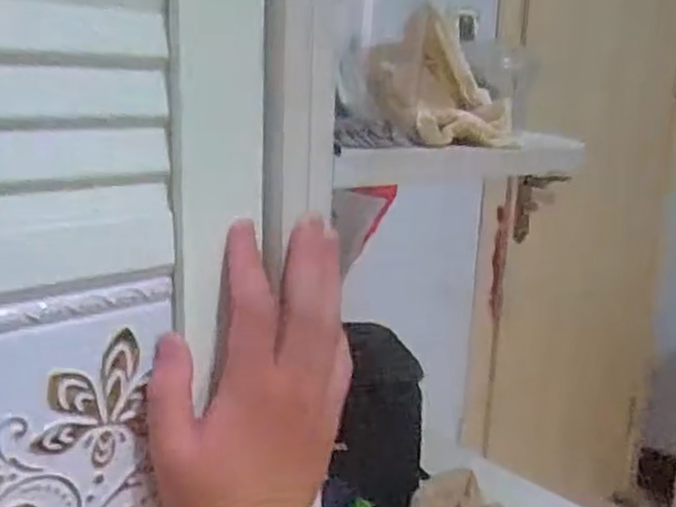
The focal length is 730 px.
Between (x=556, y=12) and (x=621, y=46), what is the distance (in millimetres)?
167

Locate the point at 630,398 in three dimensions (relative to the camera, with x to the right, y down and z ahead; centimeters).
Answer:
(83.3, 41.1, 206.6)

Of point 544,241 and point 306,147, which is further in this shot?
point 544,241

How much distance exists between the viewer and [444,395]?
4.710ft

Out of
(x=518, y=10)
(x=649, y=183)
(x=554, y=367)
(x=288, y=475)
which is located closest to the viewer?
(x=288, y=475)

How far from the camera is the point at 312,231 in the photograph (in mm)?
363

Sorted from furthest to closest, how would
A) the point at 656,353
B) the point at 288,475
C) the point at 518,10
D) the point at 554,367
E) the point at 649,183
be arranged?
the point at 554,367
the point at 656,353
the point at 649,183
the point at 518,10
the point at 288,475

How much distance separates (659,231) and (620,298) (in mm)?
258

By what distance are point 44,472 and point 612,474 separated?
6.953 feet

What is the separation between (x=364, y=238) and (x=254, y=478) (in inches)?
25.81

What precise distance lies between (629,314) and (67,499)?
1897mm

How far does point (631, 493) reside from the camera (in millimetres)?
2121

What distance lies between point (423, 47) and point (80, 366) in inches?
12.97

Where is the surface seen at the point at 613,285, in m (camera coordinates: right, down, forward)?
(0.752, 0.088, 1.982)

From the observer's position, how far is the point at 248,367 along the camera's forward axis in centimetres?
34.6

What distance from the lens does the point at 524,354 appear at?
2.274 m

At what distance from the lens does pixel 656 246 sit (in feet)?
5.972

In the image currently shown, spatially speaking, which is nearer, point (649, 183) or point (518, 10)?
point (518, 10)

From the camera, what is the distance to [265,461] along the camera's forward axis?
34.0 centimetres

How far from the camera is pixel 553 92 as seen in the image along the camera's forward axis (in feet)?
5.758

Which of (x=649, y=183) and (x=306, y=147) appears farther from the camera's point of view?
(x=649, y=183)

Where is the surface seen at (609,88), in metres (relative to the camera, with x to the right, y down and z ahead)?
(0.635, -0.386, 1.706)

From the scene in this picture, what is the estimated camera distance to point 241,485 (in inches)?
13.17
